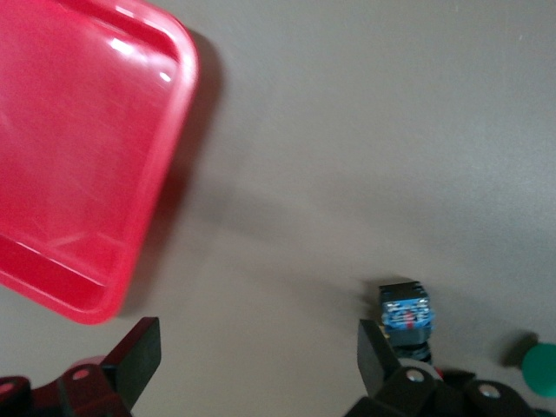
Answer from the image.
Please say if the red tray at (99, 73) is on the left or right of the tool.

My answer: left.

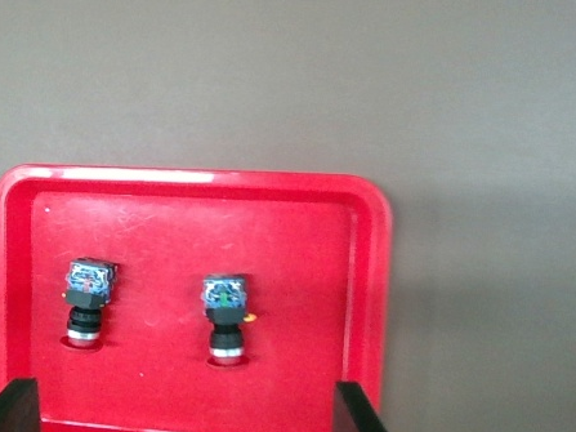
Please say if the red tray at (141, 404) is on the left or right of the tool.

My answer: left.

